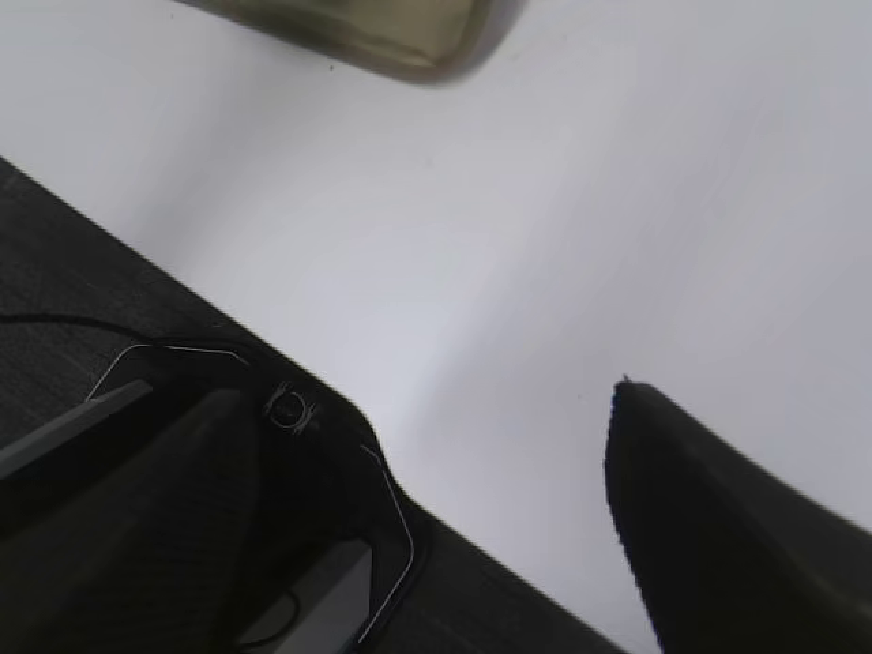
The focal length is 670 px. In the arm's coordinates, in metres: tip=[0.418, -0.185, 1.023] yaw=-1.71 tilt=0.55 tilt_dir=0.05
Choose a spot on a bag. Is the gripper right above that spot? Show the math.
Bag: pixel (369, 34)
Going straight down, the gripper lands at: (474, 397)
Offset right in the picture ≈ -0.057 m
Offset up in the picture ≈ 0.207 m
Picture right, in the arm's axes = (cos(yaw), sin(yaw)) = (cos(-1.71), sin(-1.71)) = (-0.139, -0.990)
Picture up, in the arm's axes = (-sin(yaw), cos(yaw)) = (0.990, -0.139)
Move = offset right × picture right + offset up × picture up = -0.057 × (-0.139, -0.990) + 0.207 × (0.990, -0.139) = (0.213, 0.028) m
Goal = tip + move = (0.418, -0.185) + (0.213, 0.028) = (0.631, -0.157) m
Distance to move = √(0.213² + 0.028²) = 0.215 m
Lined up (within 0.02 m)? 0.215 ≥ 0.02, so no
